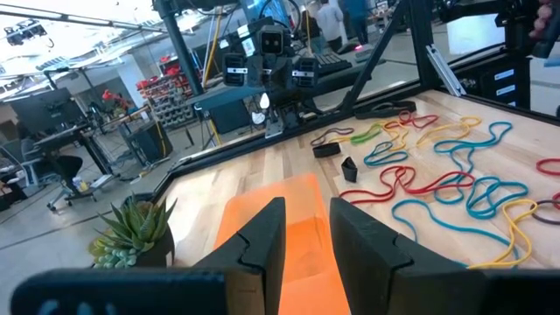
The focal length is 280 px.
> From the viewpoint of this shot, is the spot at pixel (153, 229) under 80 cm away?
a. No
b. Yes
b
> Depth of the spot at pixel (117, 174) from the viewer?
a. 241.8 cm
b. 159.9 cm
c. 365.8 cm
c
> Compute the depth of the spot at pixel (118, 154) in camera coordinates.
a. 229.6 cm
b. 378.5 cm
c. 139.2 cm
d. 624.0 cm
b
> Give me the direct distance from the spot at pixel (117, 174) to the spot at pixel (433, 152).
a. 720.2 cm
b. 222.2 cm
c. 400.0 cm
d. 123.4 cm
c
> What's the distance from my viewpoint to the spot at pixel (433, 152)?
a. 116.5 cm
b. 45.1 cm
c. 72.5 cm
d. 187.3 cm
b
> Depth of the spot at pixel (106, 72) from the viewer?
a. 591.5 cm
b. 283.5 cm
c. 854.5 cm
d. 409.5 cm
d
